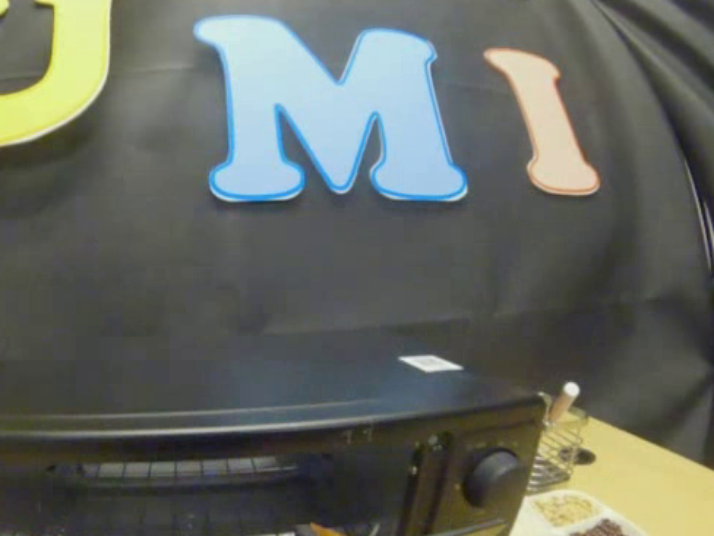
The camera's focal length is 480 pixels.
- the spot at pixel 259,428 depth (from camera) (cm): 20.1
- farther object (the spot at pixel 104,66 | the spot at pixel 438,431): spot at pixel 104,66
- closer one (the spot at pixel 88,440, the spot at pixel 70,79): spot at pixel 88,440
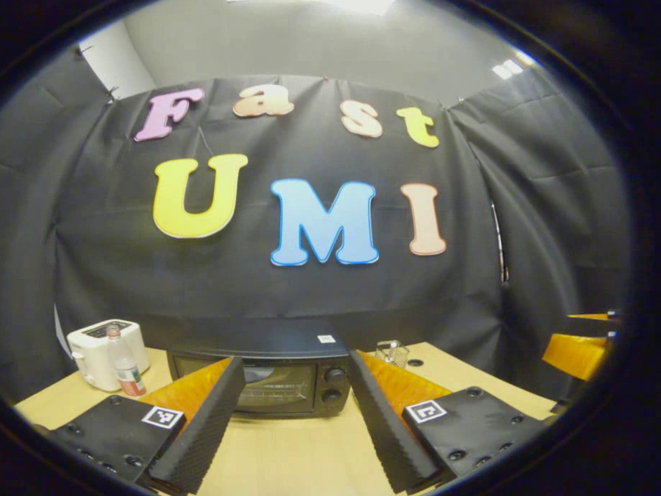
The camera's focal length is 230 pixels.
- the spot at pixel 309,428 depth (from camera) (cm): 33.4
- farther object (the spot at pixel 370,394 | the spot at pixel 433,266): spot at pixel 433,266
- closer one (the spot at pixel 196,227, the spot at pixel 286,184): spot at pixel 196,227
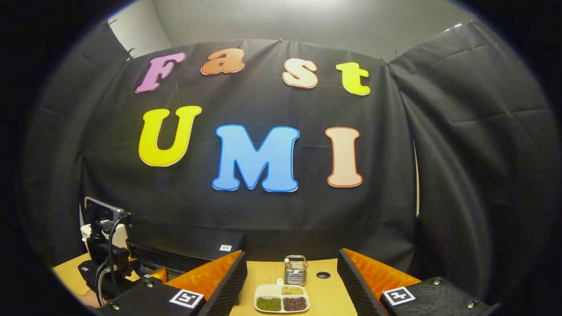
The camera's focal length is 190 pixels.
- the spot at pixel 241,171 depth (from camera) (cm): 67.0
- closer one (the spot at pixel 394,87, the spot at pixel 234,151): spot at pixel 234,151
